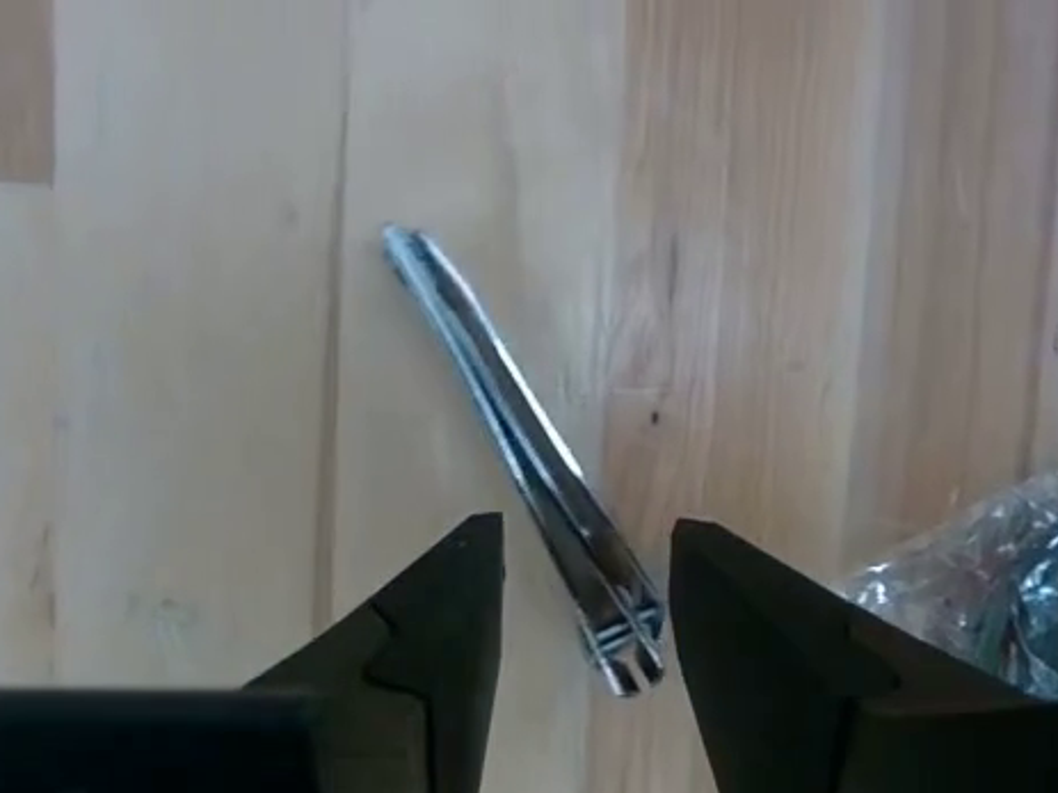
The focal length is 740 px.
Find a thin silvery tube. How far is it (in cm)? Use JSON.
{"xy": [522, 460], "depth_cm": 12.0}
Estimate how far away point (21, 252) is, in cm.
11.2
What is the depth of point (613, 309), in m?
0.122
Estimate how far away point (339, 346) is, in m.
0.118
